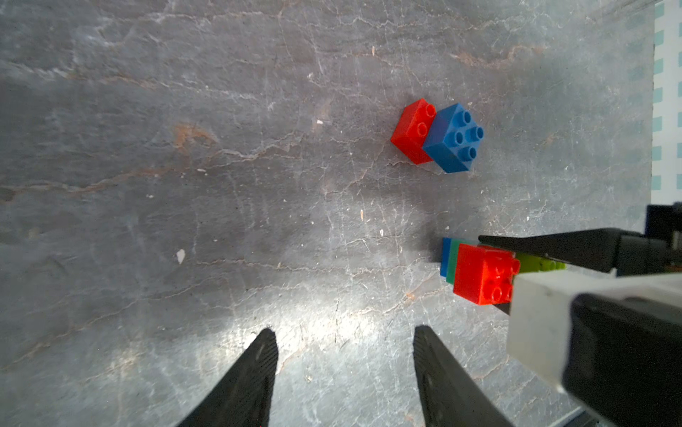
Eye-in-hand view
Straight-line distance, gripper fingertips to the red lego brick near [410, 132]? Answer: 5.3 inches
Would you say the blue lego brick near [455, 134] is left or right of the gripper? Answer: right
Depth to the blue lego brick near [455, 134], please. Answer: 6.1 inches
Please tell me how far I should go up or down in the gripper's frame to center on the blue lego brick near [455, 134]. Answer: up by 2.3 inches
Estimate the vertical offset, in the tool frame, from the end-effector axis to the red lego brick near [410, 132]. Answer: up by 2.2 inches
